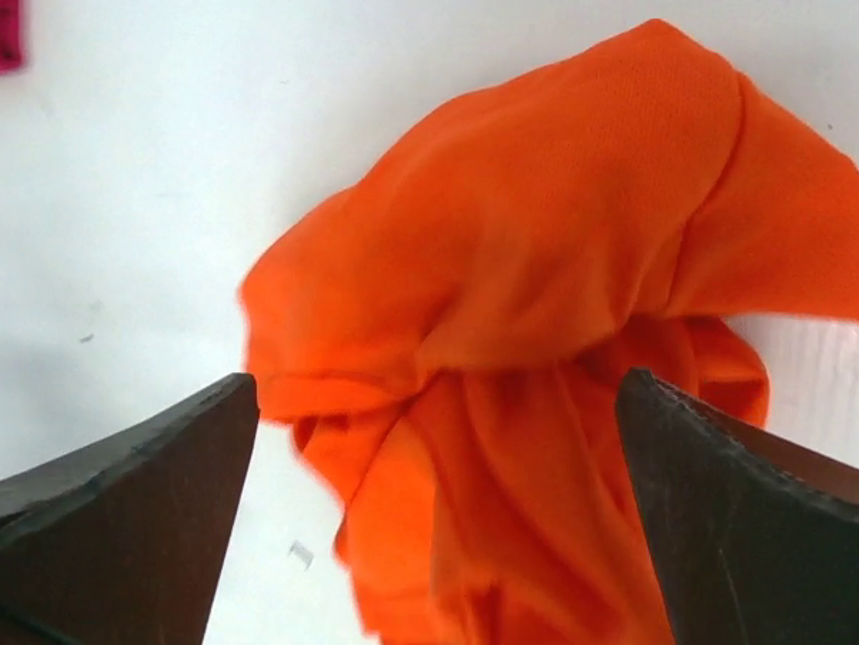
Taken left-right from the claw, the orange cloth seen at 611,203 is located 4.8 centimetres right.
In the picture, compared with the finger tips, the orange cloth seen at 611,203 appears higher.
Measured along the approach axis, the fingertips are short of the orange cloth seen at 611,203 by 4.5 centimetres.
